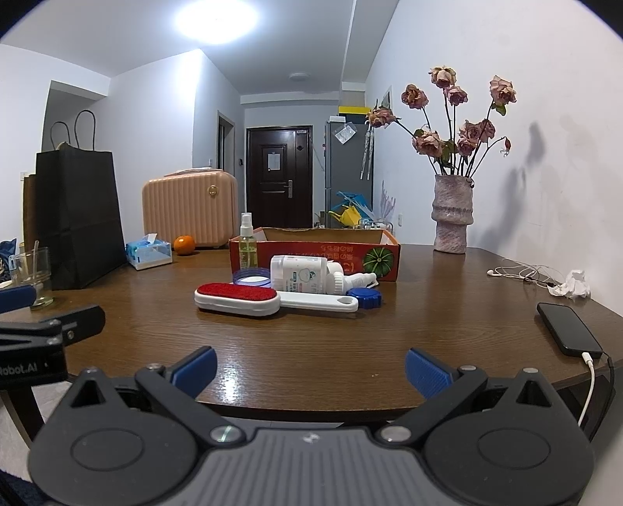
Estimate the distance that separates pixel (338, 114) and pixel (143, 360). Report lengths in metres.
3.531 metres

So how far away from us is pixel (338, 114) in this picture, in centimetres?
307.0 centimetres

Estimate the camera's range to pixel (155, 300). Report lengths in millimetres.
428 millimetres

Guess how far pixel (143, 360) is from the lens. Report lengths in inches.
10.2 inches

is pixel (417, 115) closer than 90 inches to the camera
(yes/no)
yes

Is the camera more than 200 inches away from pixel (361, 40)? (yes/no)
no

